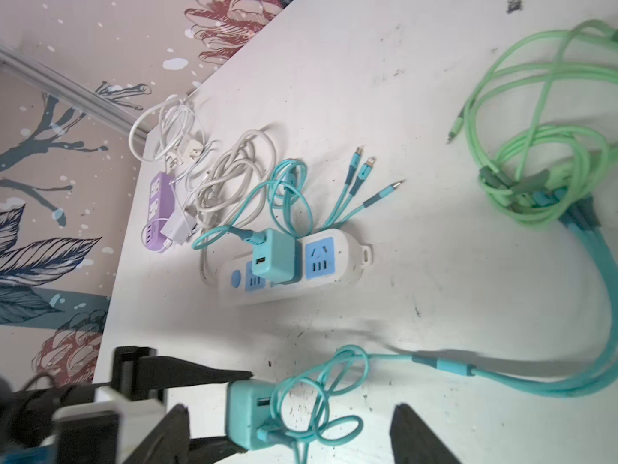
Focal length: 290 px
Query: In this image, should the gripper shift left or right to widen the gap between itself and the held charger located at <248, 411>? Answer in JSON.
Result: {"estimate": "right"}
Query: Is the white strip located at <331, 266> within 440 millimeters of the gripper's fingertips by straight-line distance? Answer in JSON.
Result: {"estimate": true}
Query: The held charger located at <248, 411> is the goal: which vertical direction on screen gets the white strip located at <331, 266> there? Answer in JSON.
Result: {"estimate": "down"}
